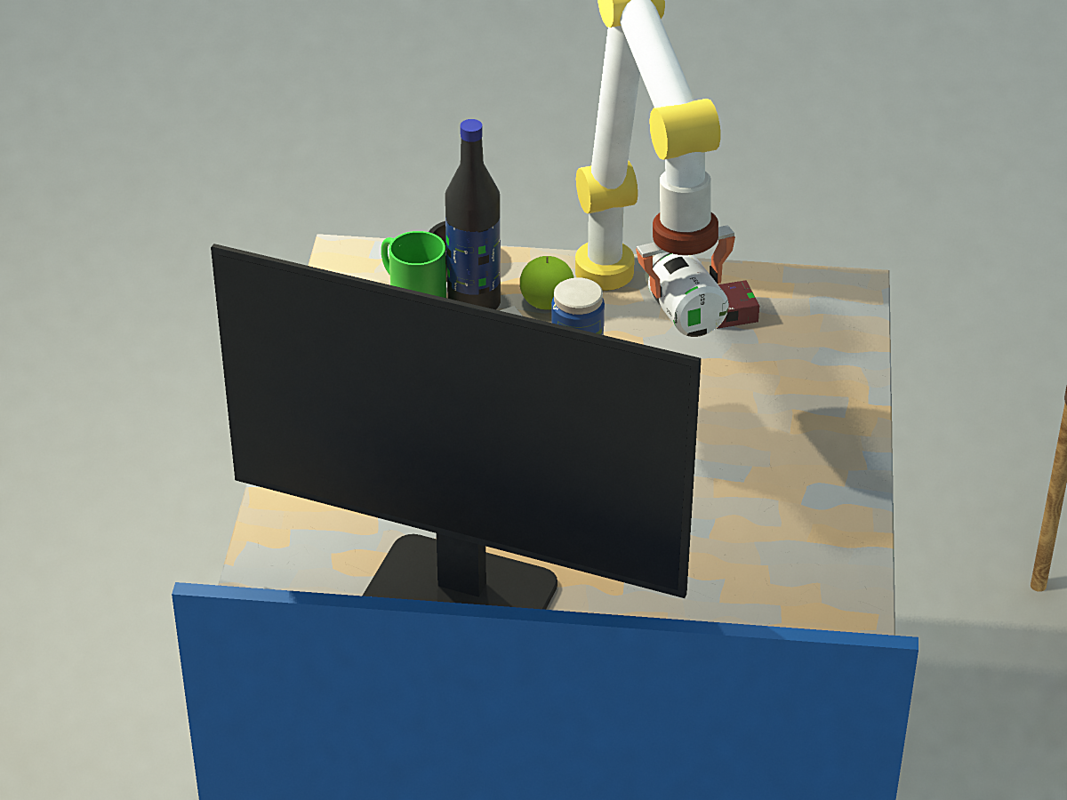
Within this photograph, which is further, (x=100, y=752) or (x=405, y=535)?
(x=100, y=752)

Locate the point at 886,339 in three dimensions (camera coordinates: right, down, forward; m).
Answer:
(0.495, -0.086, 3.425)

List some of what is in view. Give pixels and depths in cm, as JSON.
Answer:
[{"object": "mug", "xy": [416, 262], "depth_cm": 348.1}, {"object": "monitor", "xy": [460, 431], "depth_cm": 283.9}]

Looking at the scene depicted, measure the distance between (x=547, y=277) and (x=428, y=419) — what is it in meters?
0.627

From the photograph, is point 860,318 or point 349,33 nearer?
point 860,318

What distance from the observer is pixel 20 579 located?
429.2cm

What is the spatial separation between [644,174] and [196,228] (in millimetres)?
961

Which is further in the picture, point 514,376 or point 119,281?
point 119,281

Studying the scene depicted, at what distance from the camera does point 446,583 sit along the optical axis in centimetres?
302.8

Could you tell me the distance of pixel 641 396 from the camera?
270.4 centimetres

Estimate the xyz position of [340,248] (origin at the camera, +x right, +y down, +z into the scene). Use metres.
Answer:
(-0.283, -0.223, 3.583)

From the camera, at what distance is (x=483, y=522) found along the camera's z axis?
292.1 centimetres

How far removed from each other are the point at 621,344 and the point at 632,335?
0.764 meters

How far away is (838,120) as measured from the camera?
17.684 feet

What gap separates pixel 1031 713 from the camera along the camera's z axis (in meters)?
4.058

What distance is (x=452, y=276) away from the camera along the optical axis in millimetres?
3433

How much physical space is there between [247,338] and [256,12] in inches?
117.83

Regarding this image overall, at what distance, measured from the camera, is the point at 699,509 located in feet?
10.361
